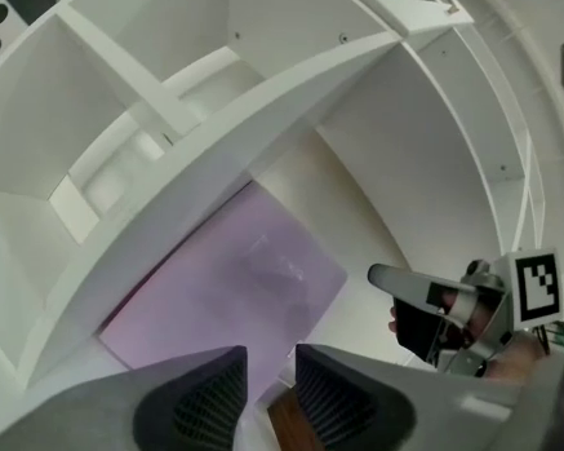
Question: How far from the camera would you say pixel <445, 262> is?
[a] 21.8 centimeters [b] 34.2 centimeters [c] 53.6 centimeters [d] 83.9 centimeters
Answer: [b]

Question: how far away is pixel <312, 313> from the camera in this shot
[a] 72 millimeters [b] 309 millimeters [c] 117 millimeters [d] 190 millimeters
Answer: [b]

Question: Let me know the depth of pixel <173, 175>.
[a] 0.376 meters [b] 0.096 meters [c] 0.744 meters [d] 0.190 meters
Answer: [b]

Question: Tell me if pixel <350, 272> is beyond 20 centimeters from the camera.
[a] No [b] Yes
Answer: [b]

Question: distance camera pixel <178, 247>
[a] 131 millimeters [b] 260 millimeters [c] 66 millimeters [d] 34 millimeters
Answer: [b]

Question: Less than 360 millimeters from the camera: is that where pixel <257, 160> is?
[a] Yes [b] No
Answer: [a]

